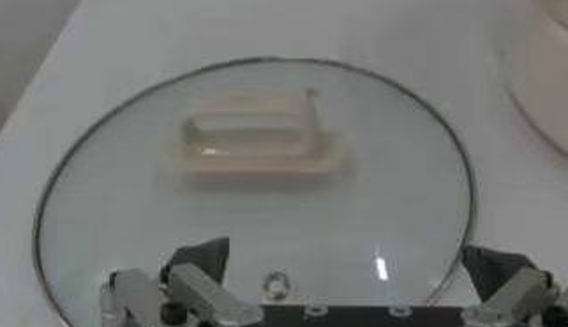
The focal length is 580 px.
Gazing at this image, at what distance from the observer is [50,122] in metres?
0.47

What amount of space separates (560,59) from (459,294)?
0.15 meters

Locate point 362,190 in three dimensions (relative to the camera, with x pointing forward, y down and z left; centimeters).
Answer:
(37.4, 1.6, -5.1)

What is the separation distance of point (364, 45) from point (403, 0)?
3.35 inches

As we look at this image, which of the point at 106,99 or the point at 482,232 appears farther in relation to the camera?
the point at 106,99

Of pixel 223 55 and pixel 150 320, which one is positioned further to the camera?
pixel 223 55

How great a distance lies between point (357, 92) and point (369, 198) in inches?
4.33

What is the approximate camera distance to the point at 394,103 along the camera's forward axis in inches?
17.05

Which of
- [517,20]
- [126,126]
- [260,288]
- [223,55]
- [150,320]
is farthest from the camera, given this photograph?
[223,55]

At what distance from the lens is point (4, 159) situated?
1.455ft

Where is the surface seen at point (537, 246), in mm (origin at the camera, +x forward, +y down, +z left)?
(336, 48, -148)

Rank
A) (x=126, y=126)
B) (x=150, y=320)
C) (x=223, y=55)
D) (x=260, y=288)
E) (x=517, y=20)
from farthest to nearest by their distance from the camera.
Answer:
(x=223, y=55) > (x=126, y=126) > (x=517, y=20) > (x=260, y=288) > (x=150, y=320)

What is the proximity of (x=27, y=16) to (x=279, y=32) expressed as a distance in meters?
0.36

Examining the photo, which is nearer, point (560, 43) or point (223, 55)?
point (560, 43)

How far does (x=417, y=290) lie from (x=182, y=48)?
0.31 m

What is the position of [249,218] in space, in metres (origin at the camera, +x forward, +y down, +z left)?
(0.367, 0.033, 0.021)

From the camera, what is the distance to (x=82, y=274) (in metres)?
0.35

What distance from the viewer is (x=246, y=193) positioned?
1.251 feet

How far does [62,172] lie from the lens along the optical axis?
420 mm

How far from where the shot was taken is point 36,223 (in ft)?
1.27

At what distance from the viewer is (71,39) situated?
0.56m

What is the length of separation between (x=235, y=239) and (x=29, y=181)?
16.8cm

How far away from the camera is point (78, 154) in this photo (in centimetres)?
43.0
